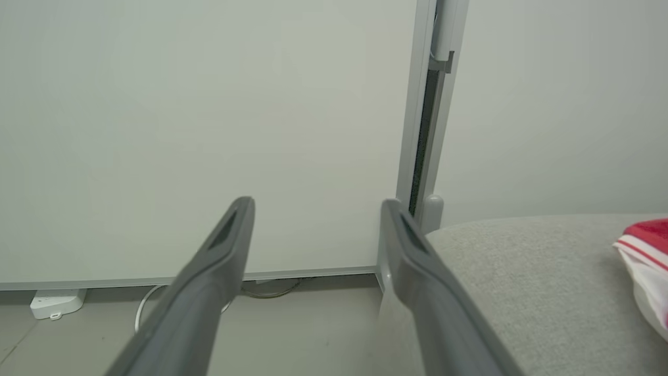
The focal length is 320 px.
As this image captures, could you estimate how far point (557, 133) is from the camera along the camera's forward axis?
595 millimetres

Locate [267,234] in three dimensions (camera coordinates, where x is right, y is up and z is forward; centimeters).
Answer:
(-13.0, -9.0, 61.8)

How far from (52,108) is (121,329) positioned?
1.417ft

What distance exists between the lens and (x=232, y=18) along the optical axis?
0.450 meters

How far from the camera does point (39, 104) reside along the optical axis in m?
0.466

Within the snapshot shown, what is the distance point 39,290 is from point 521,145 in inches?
40.62

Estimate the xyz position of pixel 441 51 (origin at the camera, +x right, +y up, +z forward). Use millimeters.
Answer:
(168, 215, 513)

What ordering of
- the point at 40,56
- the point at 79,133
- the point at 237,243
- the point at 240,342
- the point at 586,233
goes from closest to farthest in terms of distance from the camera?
the point at 237,243 < the point at 586,233 < the point at 40,56 < the point at 79,133 < the point at 240,342

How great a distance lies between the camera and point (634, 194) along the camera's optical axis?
677mm

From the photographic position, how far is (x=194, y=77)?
47.8cm

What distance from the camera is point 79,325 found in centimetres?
61.8

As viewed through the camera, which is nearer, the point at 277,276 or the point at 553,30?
the point at 553,30

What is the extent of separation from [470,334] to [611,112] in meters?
0.723

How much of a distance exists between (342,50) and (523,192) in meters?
0.453

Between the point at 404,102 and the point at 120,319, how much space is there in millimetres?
700

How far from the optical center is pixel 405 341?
0.297 metres

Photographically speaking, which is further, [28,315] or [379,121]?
[28,315]

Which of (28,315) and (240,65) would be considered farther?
(28,315)

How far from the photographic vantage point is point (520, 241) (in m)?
0.312

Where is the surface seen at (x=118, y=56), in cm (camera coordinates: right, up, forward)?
(-31.5, 19.3, 45.3)

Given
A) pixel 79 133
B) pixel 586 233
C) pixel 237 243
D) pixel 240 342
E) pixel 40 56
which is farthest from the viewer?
pixel 240 342

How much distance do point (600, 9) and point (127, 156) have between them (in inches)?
31.28

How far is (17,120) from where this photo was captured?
471mm
